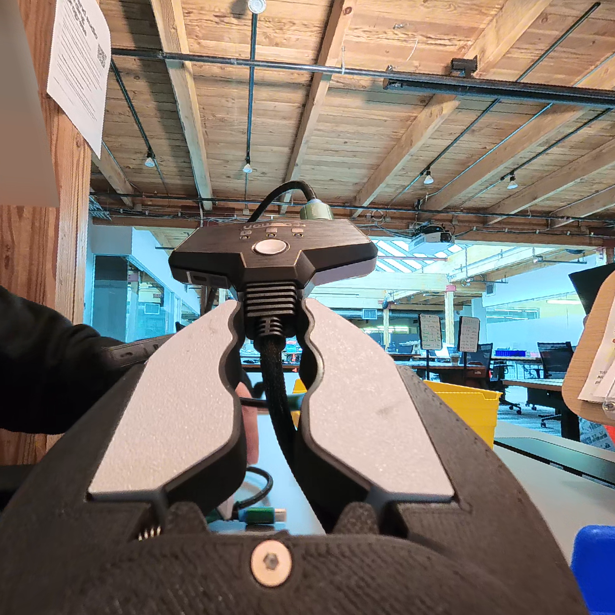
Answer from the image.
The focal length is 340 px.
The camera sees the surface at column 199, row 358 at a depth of 0.09 meters.
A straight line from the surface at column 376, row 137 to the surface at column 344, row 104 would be 0.73 meters long.
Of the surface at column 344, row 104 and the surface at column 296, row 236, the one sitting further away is the surface at column 344, row 104.
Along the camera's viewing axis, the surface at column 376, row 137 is 4.30 meters out.
